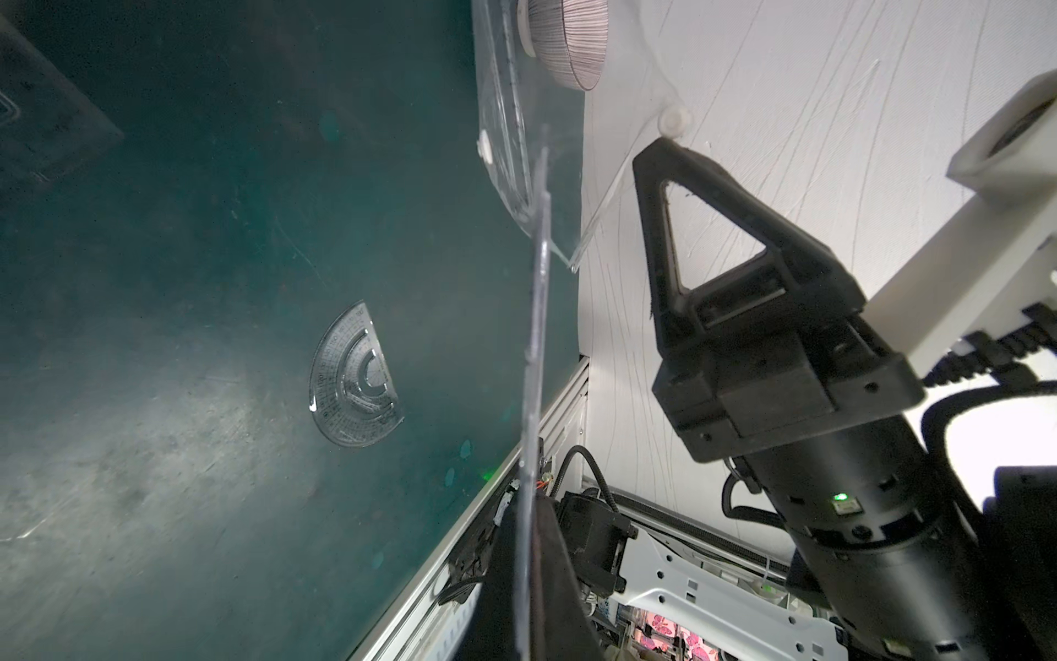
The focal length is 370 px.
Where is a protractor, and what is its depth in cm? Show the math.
Location: (354, 381)
Edge pixels: (308, 392), (387, 365)
Apparent size = √((387 − 308)² + (392 − 365)²) = 83 px
Actual size ≈ 5.2 cm
Depth = focal length × actual size ÷ apparent size = 370 × 5.2 ÷ 83 = 23.2 cm
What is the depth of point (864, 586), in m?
0.135
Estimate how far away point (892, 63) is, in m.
0.384
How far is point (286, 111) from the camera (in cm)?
17.8
